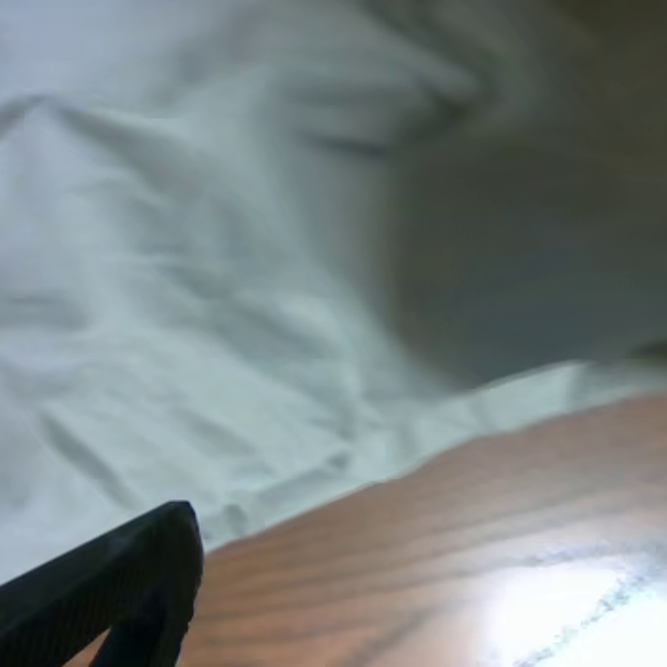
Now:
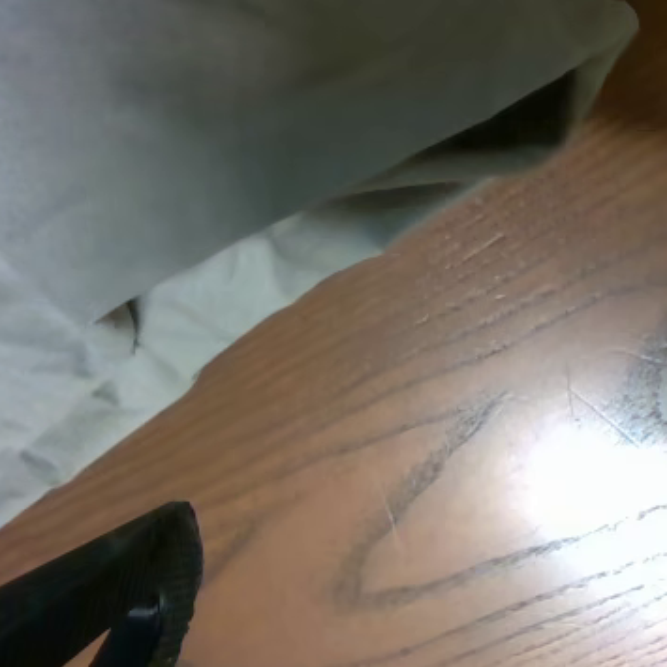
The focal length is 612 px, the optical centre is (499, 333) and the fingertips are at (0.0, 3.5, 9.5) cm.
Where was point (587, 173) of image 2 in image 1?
out of view
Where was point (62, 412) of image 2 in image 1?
[309, 465]
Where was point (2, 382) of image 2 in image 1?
[279, 426]
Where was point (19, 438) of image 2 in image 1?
[261, 481]
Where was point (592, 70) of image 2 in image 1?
out of view
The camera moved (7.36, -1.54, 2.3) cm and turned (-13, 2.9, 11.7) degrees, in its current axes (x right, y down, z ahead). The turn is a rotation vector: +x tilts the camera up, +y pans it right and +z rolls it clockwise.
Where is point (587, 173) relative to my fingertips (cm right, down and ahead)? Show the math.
Same point in image 1: out of view, so can't triangulate
Estimated depth ~ 19.7 cm
Right of the camera = (x - centre x) * depth / focal length = (587 - 499) * 19.7 / 612 = 2.8 cm
Down from the camera = (y - centre y) * depth / focal length = (173 - 333) * 19.7 / 612 = -5.2 cm
From the fingertips = (right, down, depth) - fingertips = (2.8, -5.2, 19.7) - (0.0, 3.5, 9.5) = (2.8, -8.7, 10.2) cm
If I closed now, would that point be between the fingertips? no
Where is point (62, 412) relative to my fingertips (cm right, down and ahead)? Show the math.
Same point in image 1: (309, 465)
Lens distortion: small
With the camera's turn undone = (309, 465) rotated by (13, -2.9, -11.7) degrees = (297, 364)
Disparity in x = 297 - 62 = 235 px
Pixels from centre = 297 - 499 = -202 px
Depth = (focal length * move right - pixels from centre * move ahead) / disparity = (612 * 7.36 - (-202) * 2.3) / 235 = (4504.32 - (-464.6)) / 235 = 4968.92 / 235 = 21.1 cm
Right of the camera ~ -15.3 cm
Down from the camera ~ 2.8 cm
From the fingertips = (right, down, depth) - fingertips = (-15.3, 2.8, 21.1) - (0.0, 3.5, 9.5) = (-15.3, -0.7, 11.6) cm
If I closed now, would that point be between the fingertips? no
